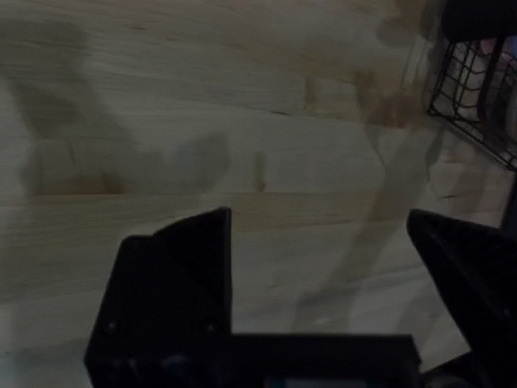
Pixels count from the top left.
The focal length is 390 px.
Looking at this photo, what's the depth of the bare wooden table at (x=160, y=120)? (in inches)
14.4 in, roughly.

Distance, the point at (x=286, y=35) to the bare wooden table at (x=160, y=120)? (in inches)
Best guess: 6.8 in.

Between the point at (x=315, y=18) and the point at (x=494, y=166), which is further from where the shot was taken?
My answer is the point at (x=494, y=166).

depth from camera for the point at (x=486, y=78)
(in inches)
Somewhere near 20.6 in.

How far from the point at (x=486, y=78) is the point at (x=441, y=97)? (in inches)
roughly 4.1 in

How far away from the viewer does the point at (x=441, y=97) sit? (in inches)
24.7 in, roughly.

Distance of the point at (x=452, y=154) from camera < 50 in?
yes

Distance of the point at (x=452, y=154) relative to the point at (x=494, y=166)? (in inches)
That's roughly 6.1 in.

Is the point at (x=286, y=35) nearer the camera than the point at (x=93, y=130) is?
no

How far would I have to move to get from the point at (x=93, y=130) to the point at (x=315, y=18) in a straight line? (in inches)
11.0 in

